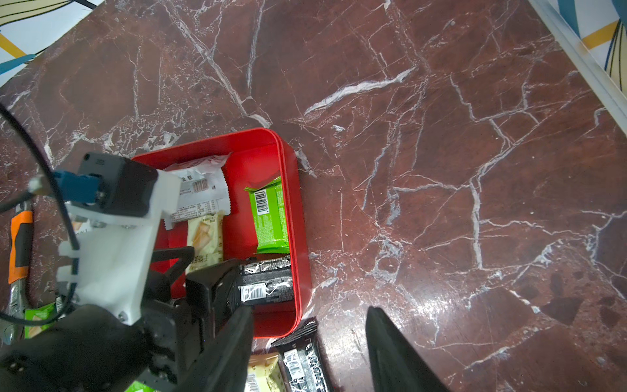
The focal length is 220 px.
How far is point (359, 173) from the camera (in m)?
0.250
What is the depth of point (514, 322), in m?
0.211
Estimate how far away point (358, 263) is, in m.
0.243
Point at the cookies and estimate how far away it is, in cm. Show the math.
Pixel: (269, 217)
Edges: (263, 187), (271, 252)
Size in the image = sqrt((271 - 263)^2 + (252 - 187)^2) = 65 px
True size ≈ 7.0 cm
Distance from the camera = focal length * true size / size in the image = 220 * 7.0 / 65 = 23.7 cm
